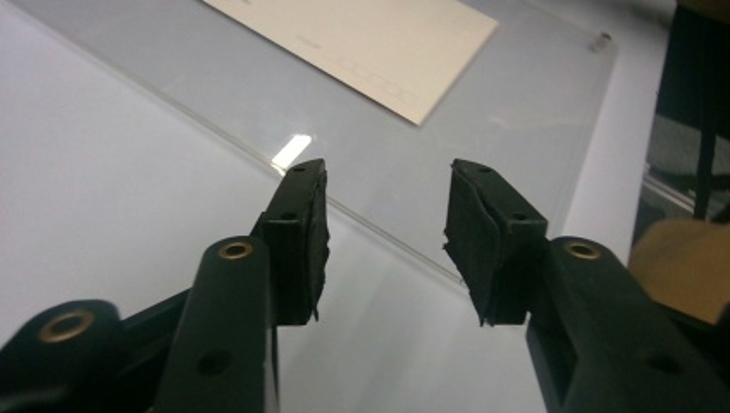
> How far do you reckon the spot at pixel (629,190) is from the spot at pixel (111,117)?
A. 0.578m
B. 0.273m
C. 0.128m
B.
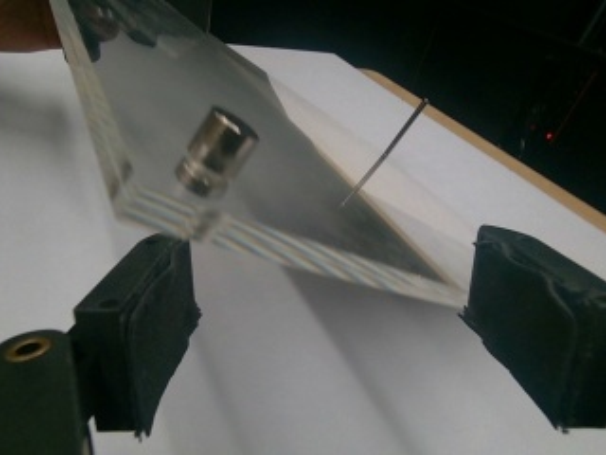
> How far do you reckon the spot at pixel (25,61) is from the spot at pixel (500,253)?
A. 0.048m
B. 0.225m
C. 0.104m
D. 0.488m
D.
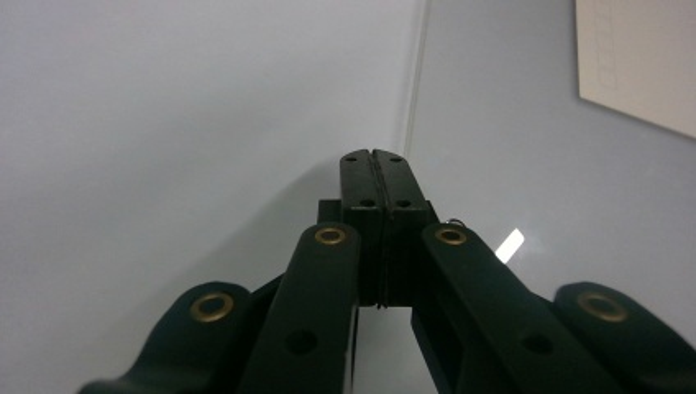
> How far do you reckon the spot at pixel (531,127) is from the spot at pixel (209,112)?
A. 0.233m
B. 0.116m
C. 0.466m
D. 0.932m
B.
